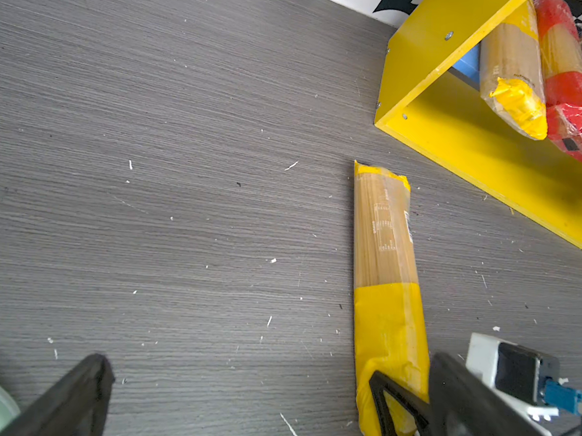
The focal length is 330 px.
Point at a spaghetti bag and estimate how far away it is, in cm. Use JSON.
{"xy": [392, 351], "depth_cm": 31.9}
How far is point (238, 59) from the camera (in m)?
0.449
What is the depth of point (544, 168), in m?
0.600
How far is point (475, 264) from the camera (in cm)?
46.2
